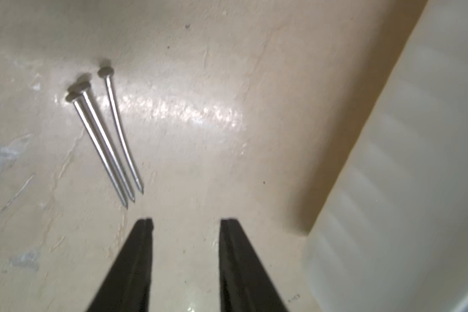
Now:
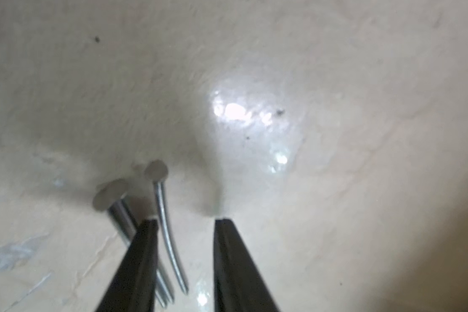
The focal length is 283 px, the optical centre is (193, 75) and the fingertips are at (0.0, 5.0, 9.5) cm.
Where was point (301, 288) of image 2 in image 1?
[234, 188]
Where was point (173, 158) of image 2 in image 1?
[118, 64]
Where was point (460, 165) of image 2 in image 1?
[323, 68]
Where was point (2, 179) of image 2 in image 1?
out of view
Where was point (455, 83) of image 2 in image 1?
[300, 3]
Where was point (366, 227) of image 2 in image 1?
[270, 125]
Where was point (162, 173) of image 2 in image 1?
[111, 77]
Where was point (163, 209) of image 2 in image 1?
[115, 109]
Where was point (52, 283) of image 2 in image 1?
[34, 185]
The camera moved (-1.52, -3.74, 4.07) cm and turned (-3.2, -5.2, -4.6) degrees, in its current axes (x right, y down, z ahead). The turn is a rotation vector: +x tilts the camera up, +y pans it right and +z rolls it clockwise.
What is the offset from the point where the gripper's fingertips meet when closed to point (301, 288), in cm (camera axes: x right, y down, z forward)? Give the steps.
Match in image 1: (234, 188)
Lens distortion: small
Corrected for the turn = (234, 188) rotated by (3.2, 5.2, 4.6) degrees = (251, 176)
Disparity in y = 176 − 288 = -112 px
Pixels from centre = 176 − 75 = 101 px
Depth = (focal length × move down − pixels from centre × move ahead) ÷ disparity = (283 × (-3.74) − 101 × 4.07) ÷ (-112) = (-1058.42 − 411.07) ÷ (-112) = -1469.49 ÷ (-112) = 13.1 cm
Right of the camera ≈ 5.0 cm
Down from the camera ≈ 9.3 cm
From the fingertips = (right, down, depth) − fingertips = (5.0, 9.3, 13.1) − (0.0, 5.0, 9.5) = (5.0, 4.3, 3.6) cm
If I closed now, would that point be between the fingertips? no
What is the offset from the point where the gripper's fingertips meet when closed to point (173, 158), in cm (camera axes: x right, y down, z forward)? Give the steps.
Match in image 1: (118, 64)
Lens distortion: small
Corrected for the turn = (118, 64) rotated by (3.2, 5.2, 4.6) degrees = (146, 44)
Disparity in y = 44 − 158 = -114 px
Pixels from centre = 44 − 75 = -31 px
Depth = (focal length × move down − pixels from centre × move ahead) ÷ disparity = (283 × (-3.74) − (-31) × 4.07) ÷ (-114) = (-1058.42 − (-126.17)) ÷ (-114) = -932.25 ÷ (-114) = 8.2 cm
Right of the camera = (x − centre x) × depth ÷ focal length = (173 − 193) × 8.2 ÷ 283 = -0.6 cm
Down from the camera = (y − centre y) × depth ÷ focal length = (158 − 75) × 8.2 ÷ 283 = 2.4 cm
From the fingertips = (right, down, depth) − fingertips = (-0.6, 2.4, 8.2) − (0.0, 5.0, 9.5) = (-0.6, -2.6, -1.3) cm
If I closed now, would that point be between the fingertips? no
